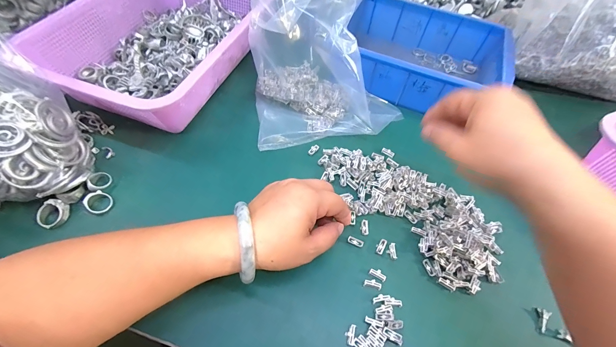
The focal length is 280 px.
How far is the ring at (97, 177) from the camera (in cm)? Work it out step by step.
Endpoints: (86, 181), (112, 181)
Real size ~ 2.9 cm
Size in pixels = 112 - 86 = 26 px
Depth = focal length * real size / size in pixels = 280 * 2.9 / 26 = 31.2 cm
